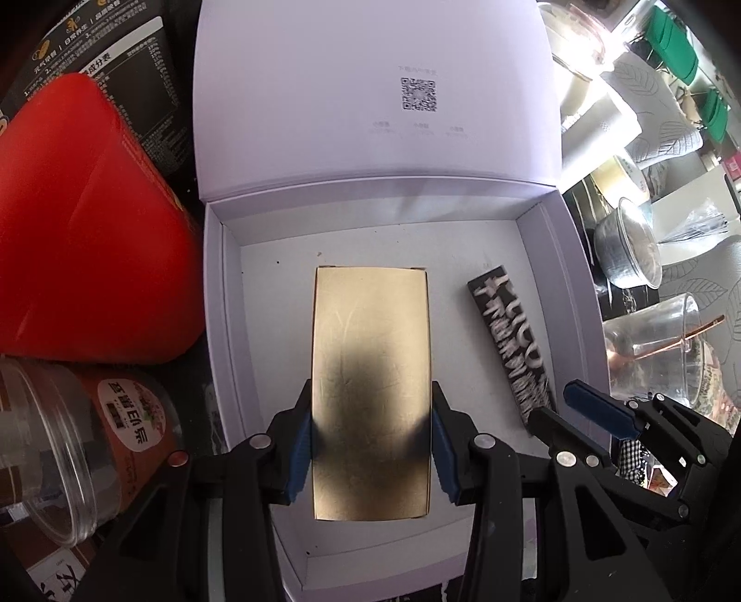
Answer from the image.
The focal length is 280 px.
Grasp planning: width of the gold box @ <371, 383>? 0.043 metres.
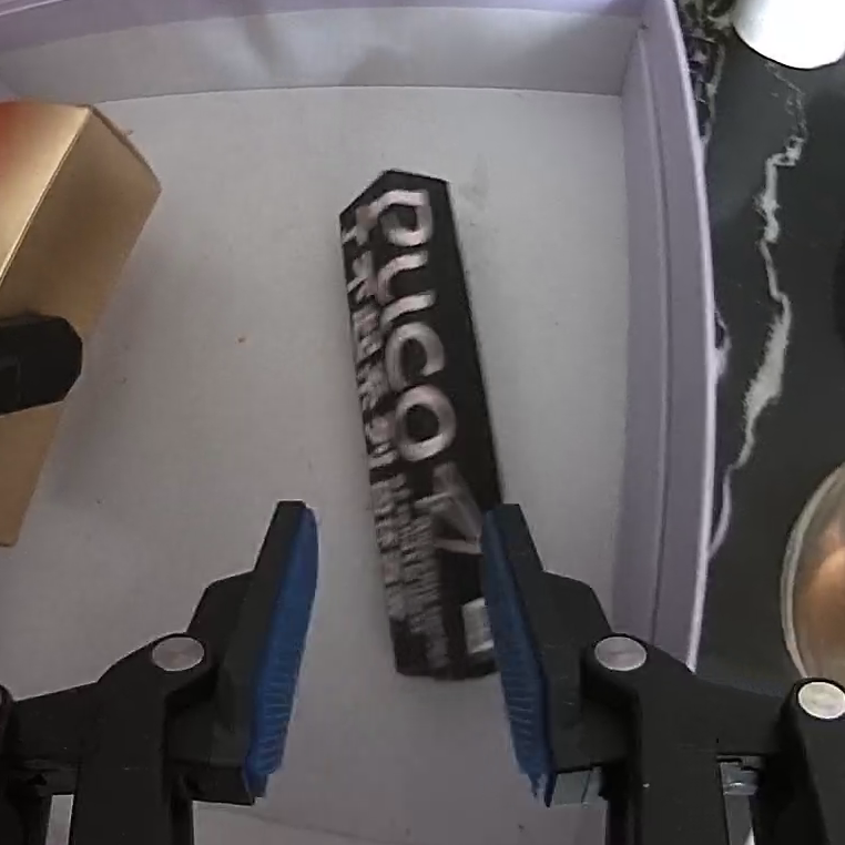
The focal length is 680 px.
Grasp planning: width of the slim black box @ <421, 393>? 0.029 metres.
